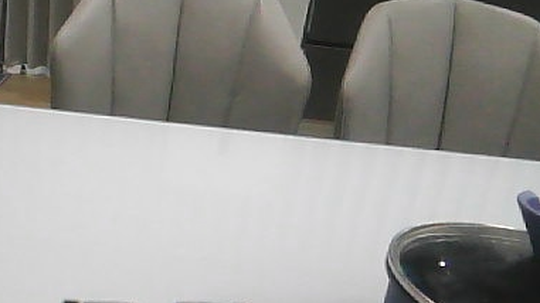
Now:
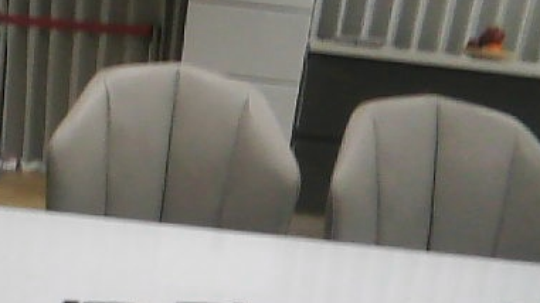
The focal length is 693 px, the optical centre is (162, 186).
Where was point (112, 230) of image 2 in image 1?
[119, 127]
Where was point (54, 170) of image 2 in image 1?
[58, 69]
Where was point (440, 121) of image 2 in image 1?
[456, 22]
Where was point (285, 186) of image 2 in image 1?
[295, 87]
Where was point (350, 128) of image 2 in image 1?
[364, 28]
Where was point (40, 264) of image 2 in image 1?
[46, 158]
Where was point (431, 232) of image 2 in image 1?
[442, 136]
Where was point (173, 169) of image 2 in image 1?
[180, 70]
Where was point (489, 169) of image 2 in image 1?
[506, 70]
